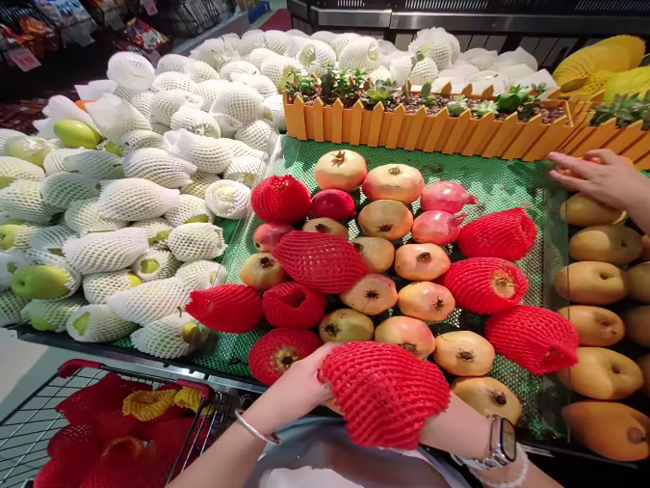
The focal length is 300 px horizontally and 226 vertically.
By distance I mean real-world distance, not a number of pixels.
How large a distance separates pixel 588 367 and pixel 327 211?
46.7 centimetres

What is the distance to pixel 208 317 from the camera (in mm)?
381

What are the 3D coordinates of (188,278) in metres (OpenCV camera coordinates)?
(-0.227, 0.077, 0.496)

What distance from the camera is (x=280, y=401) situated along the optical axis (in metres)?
0.277

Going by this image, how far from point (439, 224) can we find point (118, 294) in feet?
1.730

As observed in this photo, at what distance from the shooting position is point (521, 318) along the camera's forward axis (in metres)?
0.392

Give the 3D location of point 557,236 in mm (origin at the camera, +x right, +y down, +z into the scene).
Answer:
(407, -16, 547)

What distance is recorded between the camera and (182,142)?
1.865ft

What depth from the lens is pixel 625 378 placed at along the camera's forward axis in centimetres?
37.5

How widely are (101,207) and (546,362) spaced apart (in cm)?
70.0

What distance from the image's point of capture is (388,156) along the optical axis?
650 millimetres

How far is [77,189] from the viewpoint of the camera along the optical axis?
518mm

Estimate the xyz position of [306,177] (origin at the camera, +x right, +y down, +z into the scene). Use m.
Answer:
(-0.038, -0.176, 0.638)

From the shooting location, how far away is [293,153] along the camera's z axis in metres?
0.672

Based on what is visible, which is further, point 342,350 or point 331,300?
point 331,300

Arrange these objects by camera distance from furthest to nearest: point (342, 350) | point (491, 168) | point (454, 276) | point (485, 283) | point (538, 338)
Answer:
point (491, 168) > point (454, 276) > point (485, 283) > point (538, 338) > point (342, 350)

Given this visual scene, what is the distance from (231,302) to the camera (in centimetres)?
39.6

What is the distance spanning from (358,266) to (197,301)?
228 mm

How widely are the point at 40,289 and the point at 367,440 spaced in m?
0.537

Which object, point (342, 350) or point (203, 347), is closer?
point (342, 350)

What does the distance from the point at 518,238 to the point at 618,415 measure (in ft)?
1.015

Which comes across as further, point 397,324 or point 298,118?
point 298,118

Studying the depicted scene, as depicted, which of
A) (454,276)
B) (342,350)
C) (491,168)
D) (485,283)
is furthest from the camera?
(491,168)
